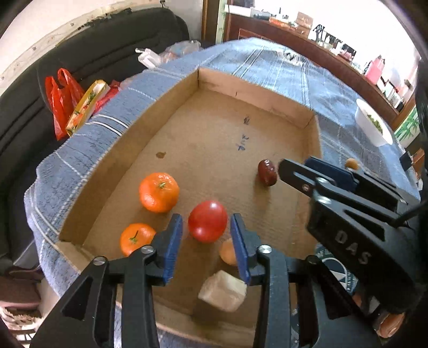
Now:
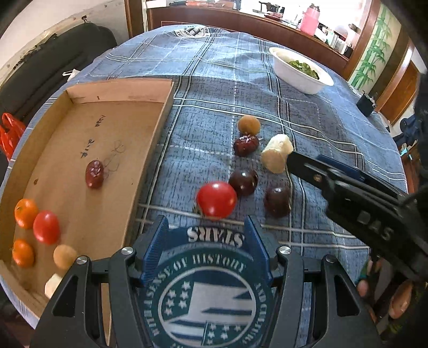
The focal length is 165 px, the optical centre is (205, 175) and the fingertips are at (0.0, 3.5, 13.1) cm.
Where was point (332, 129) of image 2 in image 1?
[386, 179]
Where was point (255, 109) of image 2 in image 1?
[350, 153]
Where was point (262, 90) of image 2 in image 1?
[354, 138]
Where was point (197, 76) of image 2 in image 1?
[315, 111]
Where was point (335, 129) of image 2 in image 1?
[388, 179]
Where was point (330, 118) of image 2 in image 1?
[387, 171]
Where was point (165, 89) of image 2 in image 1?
[306, 117]
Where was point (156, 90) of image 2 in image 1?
[299, 114]
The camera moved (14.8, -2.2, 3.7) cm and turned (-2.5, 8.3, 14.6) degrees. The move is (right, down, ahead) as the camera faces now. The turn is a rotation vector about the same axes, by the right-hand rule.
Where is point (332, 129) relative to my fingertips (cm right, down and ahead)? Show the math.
Same point in image 1: (386, 179)
Lens distortion: too large to triangulate
Estimated depth: about 21.2 cm
Right of the camera: about 21.5 cm
Down from the camera: about -7.8 cm
Offset = (right, down, depth) - fingertips = (21.5, -7.8, 21.2) - (0.0, 3.5, 13.1) = (21.5, -11.3, 8.1) cm
Would closing now pinch that exact spot? no
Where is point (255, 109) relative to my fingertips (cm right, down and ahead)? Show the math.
Same point in image 1: (350, 153)
Lens distortion: too large to triangulate
Estimated depth: about 21.5 cm
Right of the camera: about 7.1 cm
Down from the camera: about -9.4 cm
Offset = (right, down, depth) - fingertips = (7.1, -9.4, 21.5) - (0.0, 3.5, 13.1) = (7.1, -12.9, 8.4) cm
Would closing now pinch that exact spot? no
